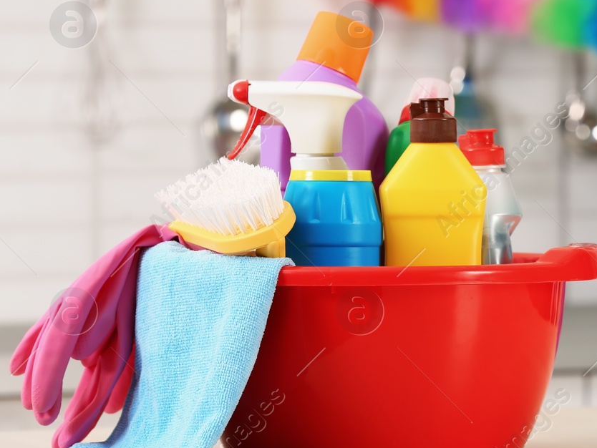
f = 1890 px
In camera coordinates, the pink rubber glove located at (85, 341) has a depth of 1.493m.
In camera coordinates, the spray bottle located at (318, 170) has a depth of 1.515m.
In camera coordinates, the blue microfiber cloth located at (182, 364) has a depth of 1.472m.
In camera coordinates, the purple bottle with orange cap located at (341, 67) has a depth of 1.577m.
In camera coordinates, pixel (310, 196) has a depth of 1.504m.
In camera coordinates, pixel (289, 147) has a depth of 1.587m.
